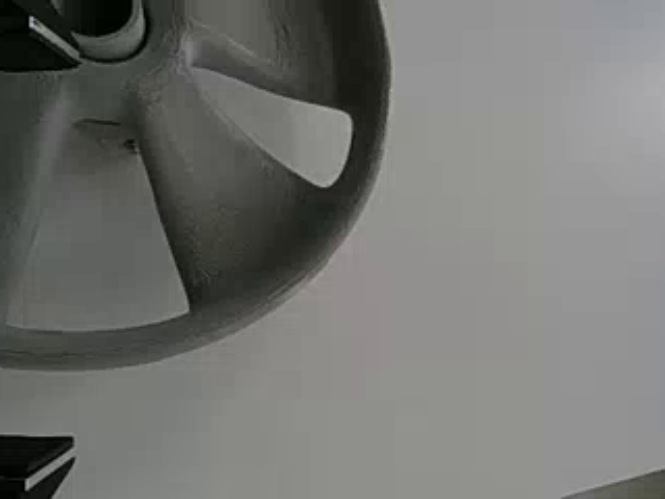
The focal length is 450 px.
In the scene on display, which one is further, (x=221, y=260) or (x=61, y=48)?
(x=221, y=260)

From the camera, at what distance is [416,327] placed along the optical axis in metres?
0.314

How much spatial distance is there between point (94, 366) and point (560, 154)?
373 millimetres

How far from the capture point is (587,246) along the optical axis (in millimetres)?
371

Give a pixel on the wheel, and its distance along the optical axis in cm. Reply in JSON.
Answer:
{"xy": [244, 223], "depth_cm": 21.3}

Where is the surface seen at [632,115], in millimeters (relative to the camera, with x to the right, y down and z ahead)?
(267, -120, 414)

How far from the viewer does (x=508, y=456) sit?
31.7 centimetres

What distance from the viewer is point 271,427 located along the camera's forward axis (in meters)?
0.273

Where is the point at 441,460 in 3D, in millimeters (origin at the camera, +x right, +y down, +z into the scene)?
(72, 141, 302)

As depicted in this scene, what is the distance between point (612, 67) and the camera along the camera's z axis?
41.9 cm

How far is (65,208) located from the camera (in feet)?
0.855

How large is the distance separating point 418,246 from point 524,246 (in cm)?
9.0

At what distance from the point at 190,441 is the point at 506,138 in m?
0.320

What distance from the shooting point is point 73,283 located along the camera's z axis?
25.4 cm

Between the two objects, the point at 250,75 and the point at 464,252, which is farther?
the point at 464,252

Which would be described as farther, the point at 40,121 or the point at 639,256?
the point at 639,256

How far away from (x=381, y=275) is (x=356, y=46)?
0.481 ft

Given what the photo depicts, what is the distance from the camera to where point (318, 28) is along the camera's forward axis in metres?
0.247
